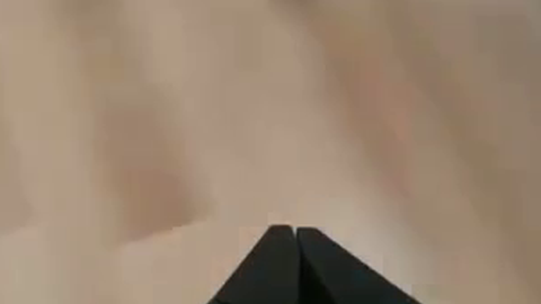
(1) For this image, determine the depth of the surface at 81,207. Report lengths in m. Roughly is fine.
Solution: 0.31 meters
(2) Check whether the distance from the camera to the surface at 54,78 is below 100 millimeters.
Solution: No
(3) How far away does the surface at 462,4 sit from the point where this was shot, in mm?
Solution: 398 millimeters
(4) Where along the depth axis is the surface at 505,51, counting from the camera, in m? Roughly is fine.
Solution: 0.39 meters
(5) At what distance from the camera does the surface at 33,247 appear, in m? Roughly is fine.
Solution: 0.30 meters
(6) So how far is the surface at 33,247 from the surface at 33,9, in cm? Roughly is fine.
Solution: 15 centimeters
